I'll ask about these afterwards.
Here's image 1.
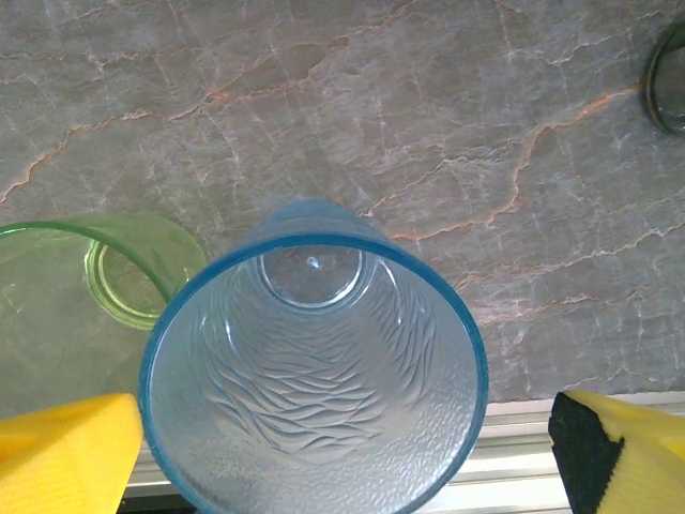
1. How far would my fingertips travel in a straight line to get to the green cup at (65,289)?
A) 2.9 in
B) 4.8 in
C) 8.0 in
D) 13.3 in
C)
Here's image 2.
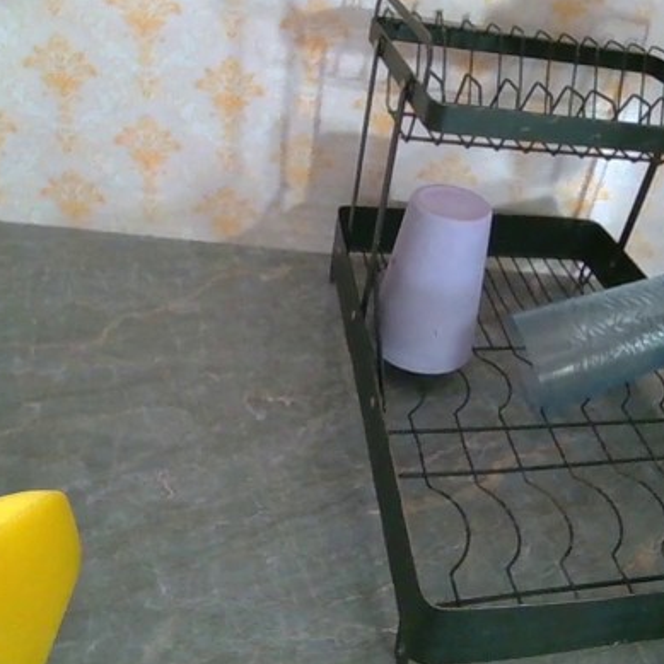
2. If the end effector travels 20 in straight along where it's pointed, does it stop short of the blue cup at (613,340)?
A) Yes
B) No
B)
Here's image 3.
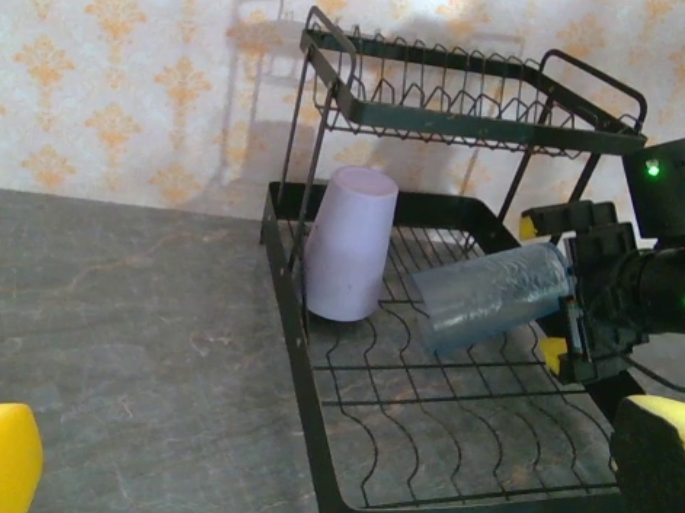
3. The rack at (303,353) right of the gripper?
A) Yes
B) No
B)
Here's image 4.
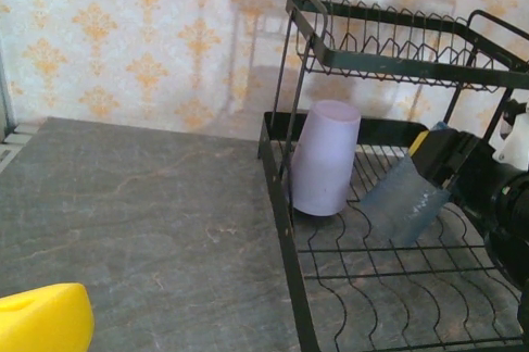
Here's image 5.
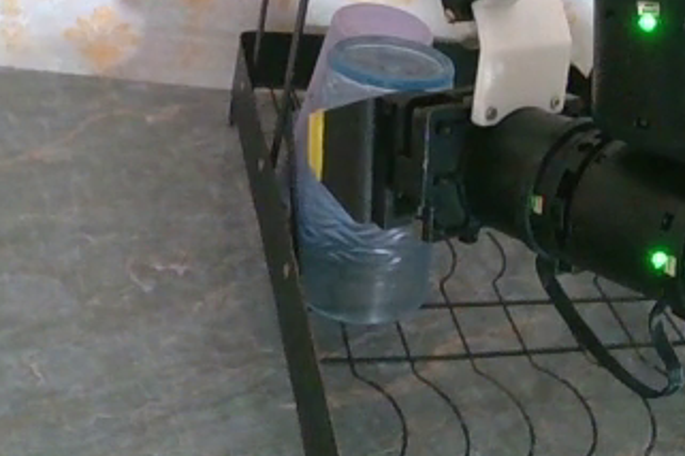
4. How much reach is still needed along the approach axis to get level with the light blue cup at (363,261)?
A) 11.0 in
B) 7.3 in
A)
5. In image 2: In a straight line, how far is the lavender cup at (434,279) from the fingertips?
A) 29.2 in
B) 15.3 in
B)
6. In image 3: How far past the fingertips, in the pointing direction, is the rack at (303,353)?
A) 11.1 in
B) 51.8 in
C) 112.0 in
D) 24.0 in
A)
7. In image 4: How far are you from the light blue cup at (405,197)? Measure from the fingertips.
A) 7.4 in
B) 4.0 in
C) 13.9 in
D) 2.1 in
C)
